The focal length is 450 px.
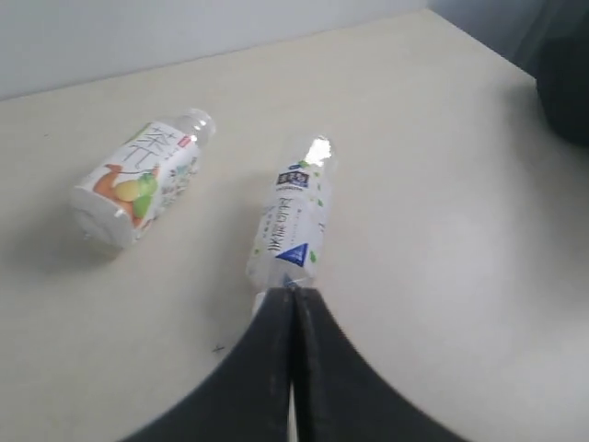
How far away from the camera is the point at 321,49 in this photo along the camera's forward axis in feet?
2.411

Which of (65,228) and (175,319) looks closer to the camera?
(175,319)

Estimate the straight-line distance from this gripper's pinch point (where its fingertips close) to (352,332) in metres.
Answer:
0.304

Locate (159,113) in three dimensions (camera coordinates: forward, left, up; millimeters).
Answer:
(560, 164, 106)

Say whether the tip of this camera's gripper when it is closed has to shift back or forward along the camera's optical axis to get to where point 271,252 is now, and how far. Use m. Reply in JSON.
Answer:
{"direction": "forward", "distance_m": 0.257}

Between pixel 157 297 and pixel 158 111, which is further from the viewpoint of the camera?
pixel 158 111

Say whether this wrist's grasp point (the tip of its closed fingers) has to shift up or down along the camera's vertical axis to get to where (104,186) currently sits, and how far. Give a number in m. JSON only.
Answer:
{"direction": "up", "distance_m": 0.043}

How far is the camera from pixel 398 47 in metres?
0.787

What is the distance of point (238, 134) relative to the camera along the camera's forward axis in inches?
22.01

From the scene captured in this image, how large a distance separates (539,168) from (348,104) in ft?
0.900

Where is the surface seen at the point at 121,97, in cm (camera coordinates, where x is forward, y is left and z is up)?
(56.7, 21.2, 12.8)

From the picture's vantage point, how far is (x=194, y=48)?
0.636 m

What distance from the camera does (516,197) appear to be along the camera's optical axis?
1.880 feet

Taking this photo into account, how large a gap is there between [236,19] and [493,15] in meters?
0.690

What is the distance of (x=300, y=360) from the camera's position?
3.70 inches

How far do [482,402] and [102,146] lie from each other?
451mm

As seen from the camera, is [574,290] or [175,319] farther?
[574,290]

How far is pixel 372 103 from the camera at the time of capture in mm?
657

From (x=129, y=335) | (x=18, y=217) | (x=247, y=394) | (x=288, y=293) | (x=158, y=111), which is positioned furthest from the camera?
(x=158, y=111)

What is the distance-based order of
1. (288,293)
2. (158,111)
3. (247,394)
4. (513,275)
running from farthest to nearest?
(158,111), (513,275), (288,293), (247,394)

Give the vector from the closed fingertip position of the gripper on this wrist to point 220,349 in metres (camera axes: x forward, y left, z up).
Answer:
(0.255, 0.061, -0.091)

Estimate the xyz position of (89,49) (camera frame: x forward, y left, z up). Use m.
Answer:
(0.548, 0.243, 0.181)

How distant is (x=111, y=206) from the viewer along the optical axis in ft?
1.239

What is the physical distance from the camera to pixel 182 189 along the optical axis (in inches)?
18.16

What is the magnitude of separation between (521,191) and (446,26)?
43.8 cm

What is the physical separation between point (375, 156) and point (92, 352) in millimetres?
385

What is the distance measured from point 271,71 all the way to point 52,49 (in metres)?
0.282
